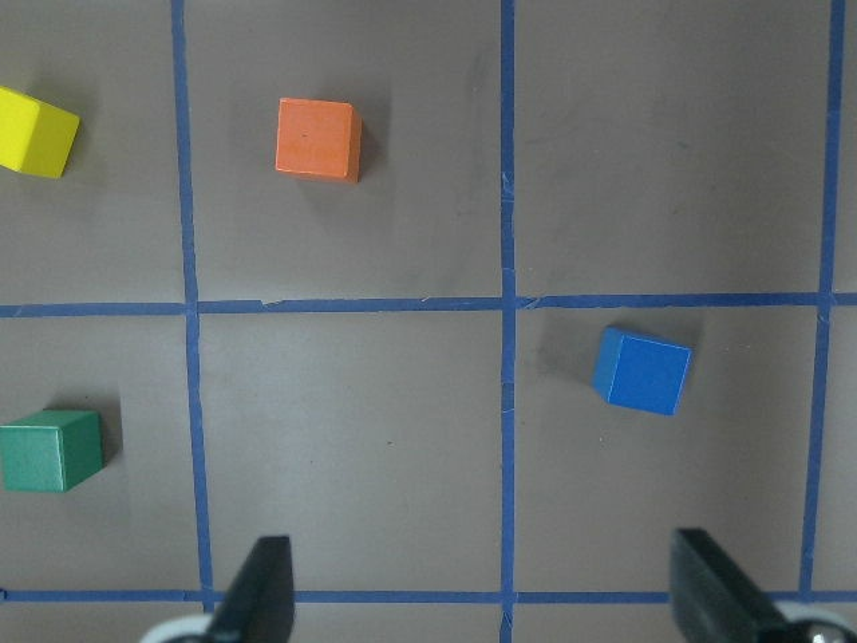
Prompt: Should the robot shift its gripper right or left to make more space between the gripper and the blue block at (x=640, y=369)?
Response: left

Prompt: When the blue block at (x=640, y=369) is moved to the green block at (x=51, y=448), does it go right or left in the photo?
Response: left

